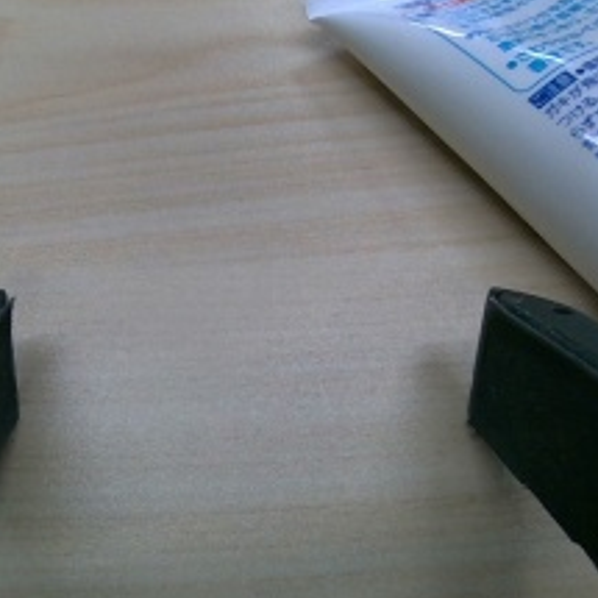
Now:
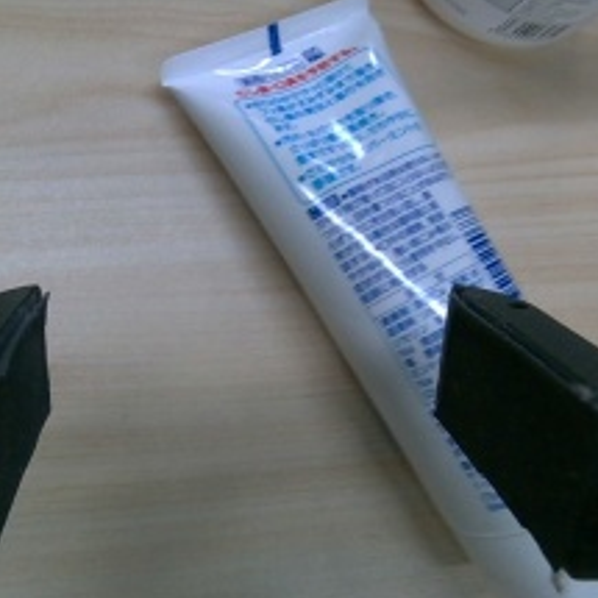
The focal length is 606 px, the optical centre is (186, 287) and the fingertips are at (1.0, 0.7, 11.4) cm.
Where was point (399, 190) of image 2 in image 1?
out of view
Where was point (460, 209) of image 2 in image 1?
out of view
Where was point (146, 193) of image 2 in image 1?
[298, 140]
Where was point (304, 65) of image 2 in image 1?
out of view
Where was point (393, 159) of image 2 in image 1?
out of view
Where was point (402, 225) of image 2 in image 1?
out of view
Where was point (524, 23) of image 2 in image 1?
out of view
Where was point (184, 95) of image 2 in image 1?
[336, 23]
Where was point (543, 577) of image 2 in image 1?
out of view
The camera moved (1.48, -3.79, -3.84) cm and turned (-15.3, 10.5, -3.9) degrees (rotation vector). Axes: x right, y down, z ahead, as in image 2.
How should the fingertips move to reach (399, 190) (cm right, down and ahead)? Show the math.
In image 1: out of view, so can't triangulate
Depth by eye ≈ 13.7 cm
Right of the camera = (x - centre x) × depth / focal length = (399 - 186) × 13.7 / 606 = 4.8 cm
Down from the camera = (y - centre y) × depth / focal length = (190 - 287) × 13.7 / 606 = -2.2 cm
Offset = (right, down, depth) - fingertips = (4.8, -2.2, 13.7) - (1.0, 0.7, 11.4) = (3.8, -2.9, 2.3) cm
Between the fingers? no
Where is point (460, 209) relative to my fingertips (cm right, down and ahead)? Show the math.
In image 1: out of view, so can't triangulate
Depth by eye ≈ 13.8 cm
Right of the camera = (x - centre x) × depth / focal length = (460 - 186) × 13.8 / 606 = 6.2 cm
Down from the camera = (y - centre y) × depth / focal length = (209 - 287) × 13.8 / 606 = -1.8 cm
Offset = (right, down, depth) - fingertips = (6.2, -1.8, 13.8) - (1.0, 0.7, 11.4) = (5.2, -2.5, 2.4) cm
Between the fingers? no
